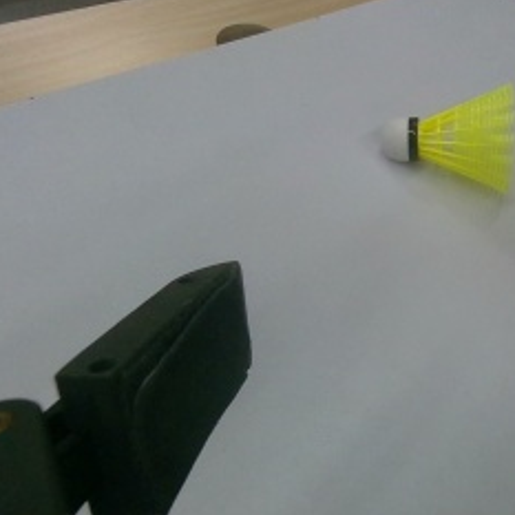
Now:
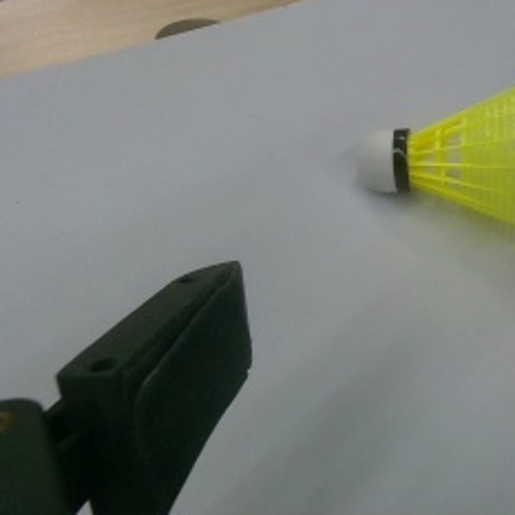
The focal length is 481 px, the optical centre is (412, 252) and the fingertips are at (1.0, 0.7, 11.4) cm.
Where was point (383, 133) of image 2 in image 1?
[401, 119]
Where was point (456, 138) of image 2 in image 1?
[451, 125]
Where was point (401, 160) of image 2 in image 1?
[413, 138]
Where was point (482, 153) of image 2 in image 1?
[468, 135]
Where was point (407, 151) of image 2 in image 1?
[418, 132]
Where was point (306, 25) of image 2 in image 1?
[337, 34]
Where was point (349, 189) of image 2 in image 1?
[373, 159]
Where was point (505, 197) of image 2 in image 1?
[482, 165]
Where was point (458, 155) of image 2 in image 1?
[452, 136]
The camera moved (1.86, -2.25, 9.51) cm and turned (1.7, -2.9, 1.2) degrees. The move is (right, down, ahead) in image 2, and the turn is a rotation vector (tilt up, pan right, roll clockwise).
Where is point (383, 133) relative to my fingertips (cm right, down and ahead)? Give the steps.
Same point in image 1: (401, 119)
Lens distortion: small
Without the rotation = (401, 119) rotated by (-1.7, 2.9, -1.2) degrees = (423, 134)
Parallax in x = 423 − 383 = 40 px
Pixels from centre = 423 − 412 = 11 px
Depth = (focal length × move right − pixels from centre × move ahead) / parallax = (481 × 1.86 − 11 × 9.51) / 40 = (894.66 − 104.61) / 40 = 790.05 / 40 = 19.8 cm
Right of the camera = (x − centre x) × depth / focal length = (383 − 412) × 19.8 / 481 = -1.2 cm
Down from the camera = (y − centre y) × depth / focal length = (133 − 252) × 19.8 / 481 = -4.9 cm
From the fingertips = (right, down, depth) − fingertips = (-1.2, -4.9, 19.8) − (1.0, 0.7, 11.4) = (-2.2, -5.6, 8.4) cm
Between the fingers? no
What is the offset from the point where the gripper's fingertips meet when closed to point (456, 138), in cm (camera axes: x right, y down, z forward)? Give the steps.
Same point in image 1: (451, 125)
Lens distortion: small
Without the rotation = (451, 125) rotated by (-1.7, 2.9, -1.2) degrees = (473, 138)
Parallax in x = 473 − 456 = 17 px
Pixels from centre = 473 − 412 = 61 px
Depth = (focal length × move right − pixels from centre × move ahead) / parallax = (481 × 1.86 − 61 × 9.51) / 17 = (894.66 − 580.11) / 17 = 314.55 / 17 = 18.5 cm
Right of the camera = (x − centre x) × depth / focal length = (456 − 412) × 18.5 / 481 = 1.7 cm
Down from the camera = (y − centre y) × depth / focal length = (138 − 252) × 18.5 / 481 = -4.4 cm
From the fingertips = (right, down, depth) − fingertips = (1.7, -4.4, 18.5) − (1.0, 0.7, 11.4) = (0.7, -5.1, 7.1) cm
Between the fingers? no
